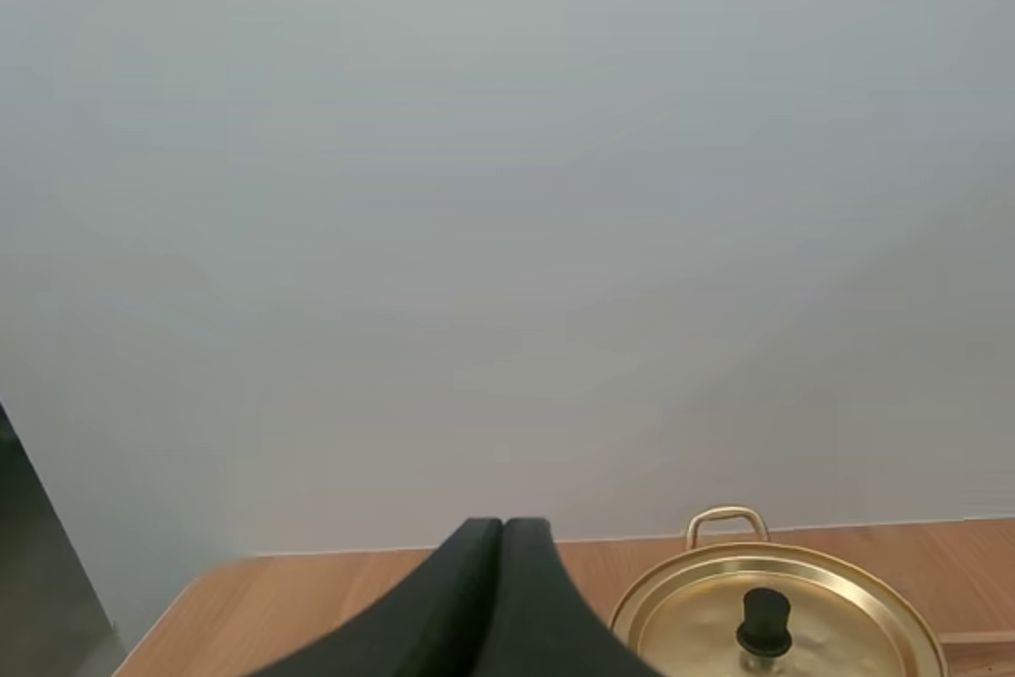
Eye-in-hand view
### How wide does the black knob at (x=766, y=635) measure? Report lengths in cm.
2.2 cm

### What would the black knob at (x=766, y=635) measure tip to tip? Report lengths in cm.
3.3 cm

### How far does the camera sit from the black knob at (x=766, y=635)? Report lengths in cm.
34.4 cm

